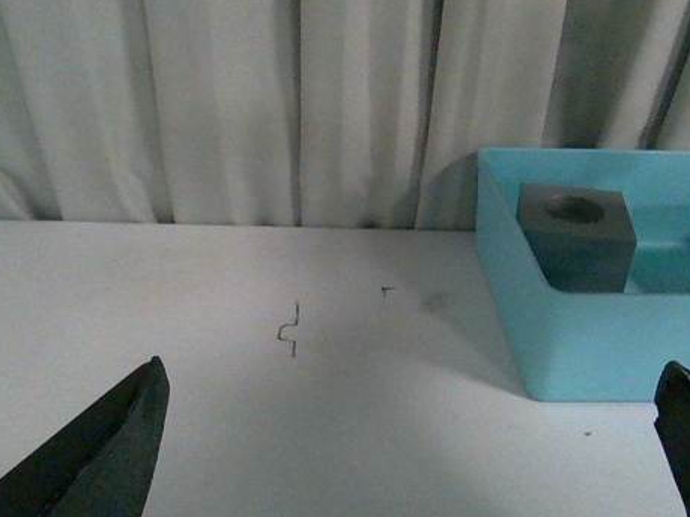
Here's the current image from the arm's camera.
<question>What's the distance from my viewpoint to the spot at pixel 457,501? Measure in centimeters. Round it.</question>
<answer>37cm.</answer>
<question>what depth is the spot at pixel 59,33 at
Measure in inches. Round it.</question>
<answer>20in.</answer>
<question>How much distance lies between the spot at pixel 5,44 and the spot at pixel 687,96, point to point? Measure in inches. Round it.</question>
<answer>24in.</answer>
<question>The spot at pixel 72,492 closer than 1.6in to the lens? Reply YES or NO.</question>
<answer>NO.</answer>
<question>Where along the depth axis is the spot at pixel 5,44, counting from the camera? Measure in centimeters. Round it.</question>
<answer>52cm.</answer>
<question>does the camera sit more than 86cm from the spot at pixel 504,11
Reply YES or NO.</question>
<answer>NO.</answer>
